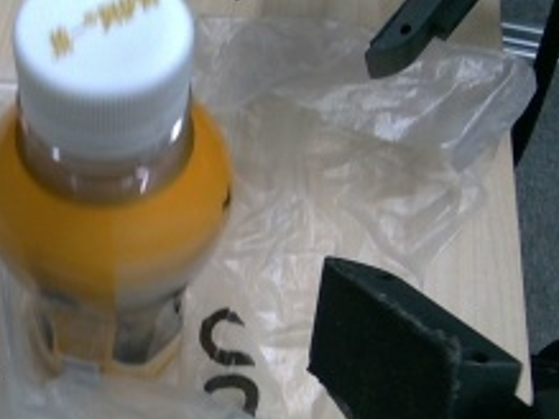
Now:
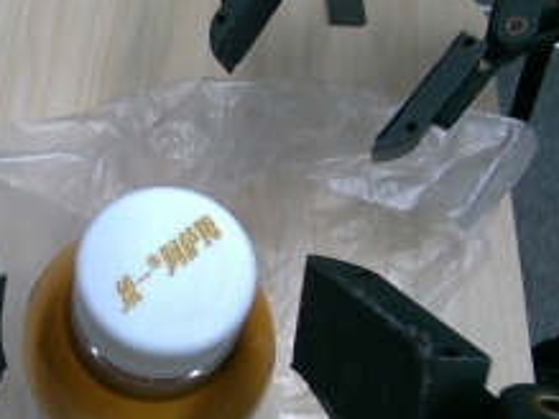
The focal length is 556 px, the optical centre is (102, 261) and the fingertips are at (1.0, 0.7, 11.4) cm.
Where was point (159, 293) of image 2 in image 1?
[91, 41]
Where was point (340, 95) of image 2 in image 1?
[337, 32]
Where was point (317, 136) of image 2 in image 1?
[312, 70]
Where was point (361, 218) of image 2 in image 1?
[354, 161]
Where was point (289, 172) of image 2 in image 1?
[281, 99]
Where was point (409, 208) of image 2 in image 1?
[400, 139]
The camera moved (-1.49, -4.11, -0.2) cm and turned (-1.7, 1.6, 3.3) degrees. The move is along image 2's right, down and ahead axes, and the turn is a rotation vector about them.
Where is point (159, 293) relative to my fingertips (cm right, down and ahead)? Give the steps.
Match in image 1: (91, 41)
Lens distortion: small
With the camera's turn undone = (91, 41) rotated by (1.7, -1.6, -3.3) degrees = (62, 23)
Disparity in y = 23 - 293 = -270 px
Pixels from centre = 23 - 261 = -238 px
Depth = (focal length · move down - pixels from centre · move ahead) / disparity = (556 · (-4.11) - (-238) · (-0.2)) / (-270) = (-2285.16 - 47.6) / (-270) = -2332.76 / (-270) = 8.6 cm
Right of the camera = (x - centre x) · depth / focal length = (159 - 102) · 8.6 / 556 = 0.9 cm
Down from the camera = (y - centre y) · depth / focal length = (293 - 261) · 8.6 / 556 = 0.5 cm
Offset = (right, down, depth) - fingertips = (0.9, 0.5, 8.6) - (1.0, 0.7, 11.4) = (-0.1, -0.2, -2.8) cm
Between the fingers? maybe
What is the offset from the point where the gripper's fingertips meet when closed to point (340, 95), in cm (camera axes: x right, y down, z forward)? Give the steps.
Match in image 1: (337, 32)
Lens distortion: small
With the camera's turn undone = (337, 32) rotated by (1.7, -1.6, -3.3) degrees = (308, 2)
Disparity in y = 2 - 95 = -93 px
Pixels from centre = 2 - 261 = -259 px
Depth = (focal length · move down - pixels from centre · move ahead) / disparity = (556 · (-4.11) - (-259) · (-0.2)) / (-93) = (-2285.16 - 51.8) / (-93) = -2336.96 / (-93) = 25.1 cm
Right of the camera = (x - centre x) · depth / focal length = (340 - 102) · 25.1 / 556 = 10.7 cm
Down from the camera = (y - centre y) · depth / focal length = (95 - 261) · 25.1 / 556 = -7.5 cm
Offset = (right, down, depth) - fingertips = (10.7, -7.5, 25.1) - (1.0, 0.7, 11.4) = (9.7, -8.2, 13.7) cm
Between the fingers? no
